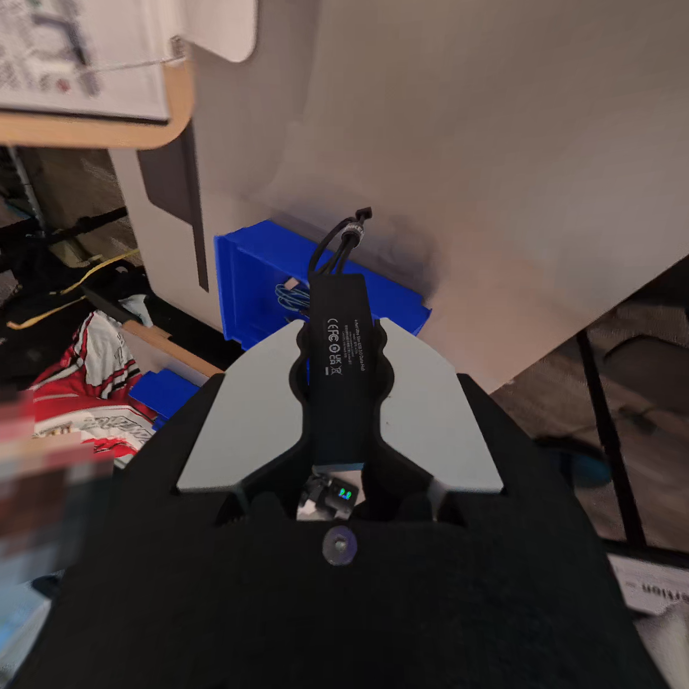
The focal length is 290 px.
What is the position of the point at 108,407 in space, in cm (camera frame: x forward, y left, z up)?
(87.5, 71.5, -19.2)

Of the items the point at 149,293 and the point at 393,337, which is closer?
the point at 393,337

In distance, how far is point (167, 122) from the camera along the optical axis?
257 mm

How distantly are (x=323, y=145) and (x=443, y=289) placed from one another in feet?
0.766

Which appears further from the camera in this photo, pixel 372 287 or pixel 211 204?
pixel 211 204

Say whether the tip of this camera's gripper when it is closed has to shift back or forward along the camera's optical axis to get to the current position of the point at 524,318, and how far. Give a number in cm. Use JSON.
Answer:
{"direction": "forward", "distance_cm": 23.4}

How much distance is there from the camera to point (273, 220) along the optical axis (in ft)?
1.438

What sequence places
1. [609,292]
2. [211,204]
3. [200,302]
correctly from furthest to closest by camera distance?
[200,302]
[211,204]
[609,292]

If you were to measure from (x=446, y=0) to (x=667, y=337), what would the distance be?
1.241m

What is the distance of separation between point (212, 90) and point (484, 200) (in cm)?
35.1

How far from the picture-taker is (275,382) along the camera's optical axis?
0.293ft

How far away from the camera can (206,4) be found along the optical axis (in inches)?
11.71

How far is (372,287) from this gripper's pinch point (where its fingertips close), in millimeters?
265

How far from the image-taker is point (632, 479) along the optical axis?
144.0 cm

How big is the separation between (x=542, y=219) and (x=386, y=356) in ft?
1.015

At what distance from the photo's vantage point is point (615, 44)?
0.215 meters

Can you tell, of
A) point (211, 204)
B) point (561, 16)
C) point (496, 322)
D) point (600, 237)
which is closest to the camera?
point (561, 16)

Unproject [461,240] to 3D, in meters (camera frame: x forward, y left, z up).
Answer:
(0.348, -0.141, 0.125)

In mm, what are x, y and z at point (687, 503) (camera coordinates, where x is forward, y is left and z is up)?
(1393, -1653, -767)

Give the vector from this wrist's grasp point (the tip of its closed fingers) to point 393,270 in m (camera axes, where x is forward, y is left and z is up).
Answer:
(0.268, -0.071, 0.095)

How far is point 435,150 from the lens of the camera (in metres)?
0.301

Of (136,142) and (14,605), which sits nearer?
(136,142)

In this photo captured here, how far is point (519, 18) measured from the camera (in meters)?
0.225

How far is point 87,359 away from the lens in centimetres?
100.7

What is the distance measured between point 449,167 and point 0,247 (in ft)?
9.830

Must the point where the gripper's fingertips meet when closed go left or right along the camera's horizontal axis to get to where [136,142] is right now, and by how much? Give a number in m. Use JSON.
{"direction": "left", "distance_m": 0.182}

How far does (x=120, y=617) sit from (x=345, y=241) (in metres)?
0.193
